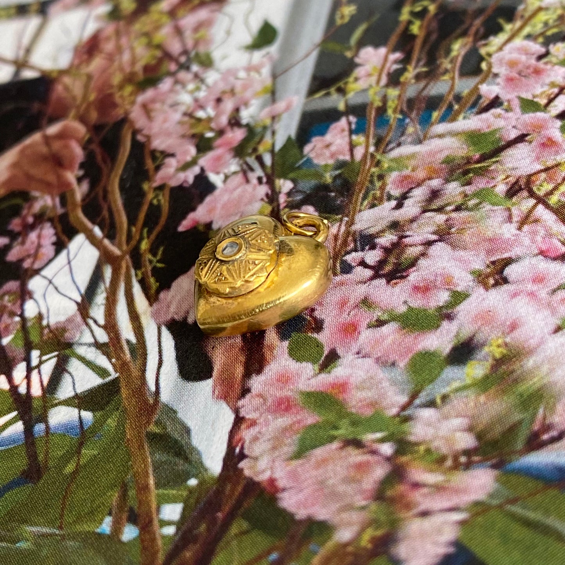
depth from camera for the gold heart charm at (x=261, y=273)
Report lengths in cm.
8

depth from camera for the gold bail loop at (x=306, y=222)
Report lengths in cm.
9

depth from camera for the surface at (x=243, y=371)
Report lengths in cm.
8

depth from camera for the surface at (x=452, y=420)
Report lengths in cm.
7

